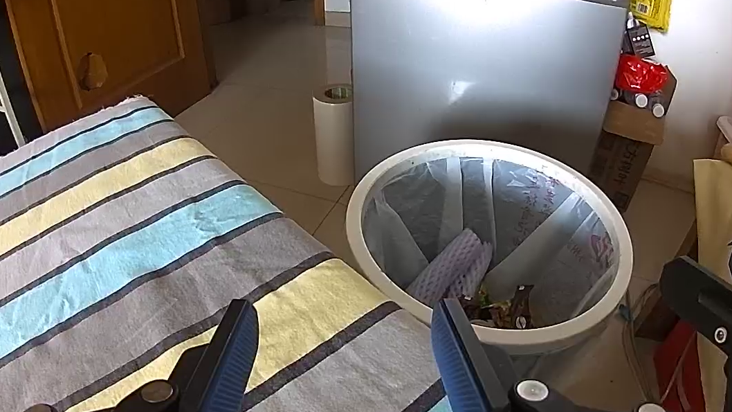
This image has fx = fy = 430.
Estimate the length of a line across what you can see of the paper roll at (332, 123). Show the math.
Physical size ~ 27.1 cm
Edge pixels: (332, 84), (334, 185)
Apparent size = sqrt((334 - 332)**2 + (185 - 84)**2) = 101 px
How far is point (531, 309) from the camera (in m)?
0.417
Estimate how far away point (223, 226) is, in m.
0.268
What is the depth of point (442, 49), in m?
0.682
